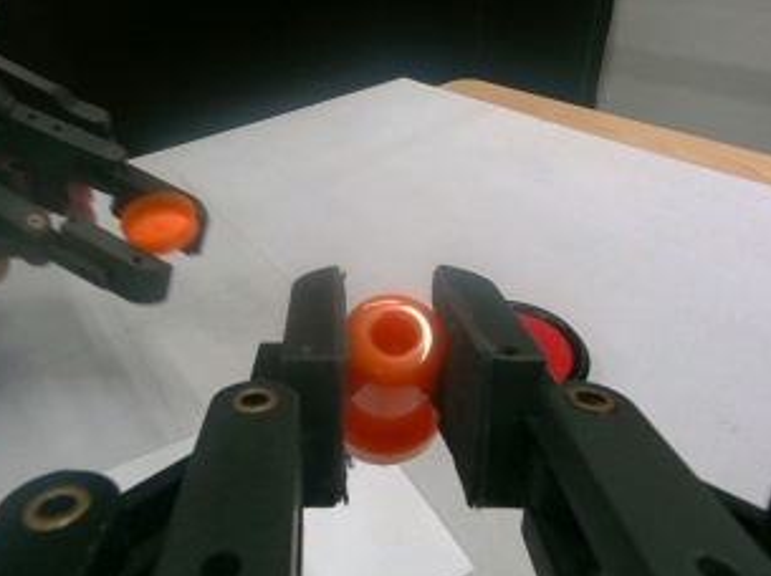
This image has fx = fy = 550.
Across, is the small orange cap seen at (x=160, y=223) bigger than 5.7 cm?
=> no
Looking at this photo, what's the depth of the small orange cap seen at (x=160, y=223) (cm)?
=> 19.6
